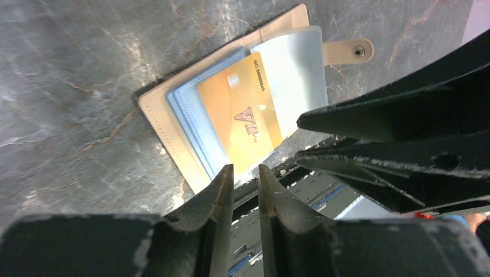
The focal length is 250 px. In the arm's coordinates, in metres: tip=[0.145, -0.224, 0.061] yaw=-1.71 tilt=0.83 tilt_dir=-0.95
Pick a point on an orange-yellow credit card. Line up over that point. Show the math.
Orange-yellow credit card: at (240, 115)
Where the gripper would land: (208, 149)
Gap right in the image: about 0.027 m
Gap up in the image: about 0.022 m
Image right, in the arm's axes = (cos(yaw), sin(yaw)) = (cos(-1.71), sin(-1.71)) = (-0.139, -0.990)
Image up, in the arm's axes = (-sin(yaw), cos(yaw)) = (0.990, -0.139)
Move = gap right * image right + gap up * image up = 0.027 * (-0.139, -0.990) + 0.022 * (0.990, -0.139) = (0.018, -0.030) m
Target = tip + move = (0.145, -0.224) + (0.018, -0.030) = (0.163, -0.254) m
Distance to move = sqrt(0.018^2 + (-0.030)^2) = 0.035 m
Lined up to begin with (within 0.02 m)? 0.035 >= 0.02, so no
